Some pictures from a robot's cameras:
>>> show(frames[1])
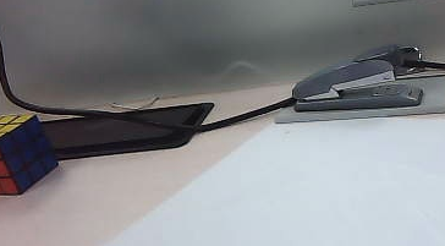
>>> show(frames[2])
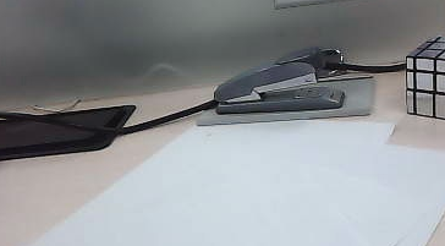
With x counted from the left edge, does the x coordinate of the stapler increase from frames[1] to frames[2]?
No.
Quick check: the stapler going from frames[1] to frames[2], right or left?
Left.
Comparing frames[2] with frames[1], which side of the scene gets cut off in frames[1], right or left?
Right.
